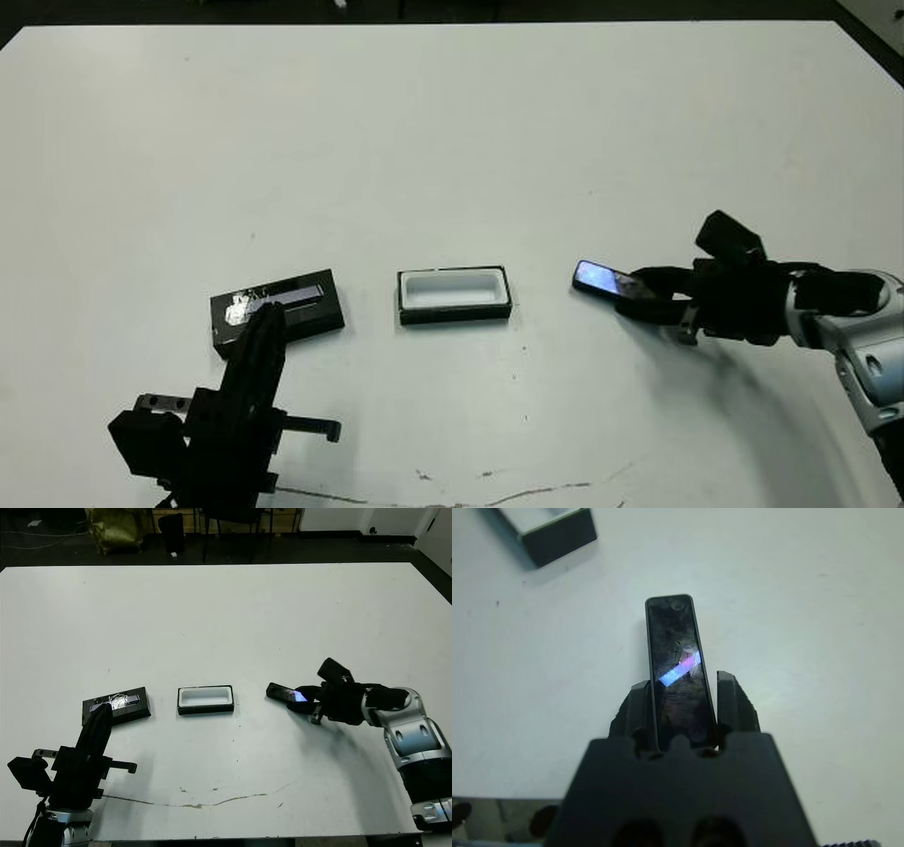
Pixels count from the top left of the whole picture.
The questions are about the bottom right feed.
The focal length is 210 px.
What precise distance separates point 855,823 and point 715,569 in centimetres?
18.6

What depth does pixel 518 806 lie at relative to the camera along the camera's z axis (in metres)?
0.10

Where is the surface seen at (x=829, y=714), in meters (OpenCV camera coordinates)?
(0.092, 0.016, 0.133)

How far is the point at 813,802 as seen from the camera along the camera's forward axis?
0.380 ft

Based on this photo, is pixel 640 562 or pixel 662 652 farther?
pixel 640 562

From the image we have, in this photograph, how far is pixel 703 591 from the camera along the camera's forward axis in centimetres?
15.1

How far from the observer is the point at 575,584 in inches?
5.59

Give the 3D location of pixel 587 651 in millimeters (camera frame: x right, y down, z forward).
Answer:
(-60, -23, 129)

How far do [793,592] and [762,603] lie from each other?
0.095 feet

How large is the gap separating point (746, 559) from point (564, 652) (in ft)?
0.49

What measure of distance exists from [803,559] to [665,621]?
0.462ft

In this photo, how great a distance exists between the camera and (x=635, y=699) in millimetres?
93

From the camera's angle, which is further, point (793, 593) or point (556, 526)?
point (793, 593)

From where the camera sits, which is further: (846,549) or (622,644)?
(846,549)

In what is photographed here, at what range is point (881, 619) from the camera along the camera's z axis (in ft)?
0.53

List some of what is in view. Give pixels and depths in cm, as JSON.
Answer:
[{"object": "box", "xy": [558, 534], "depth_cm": 13.2}]

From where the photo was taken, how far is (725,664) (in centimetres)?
13.6

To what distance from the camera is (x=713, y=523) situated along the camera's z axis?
0.570ft
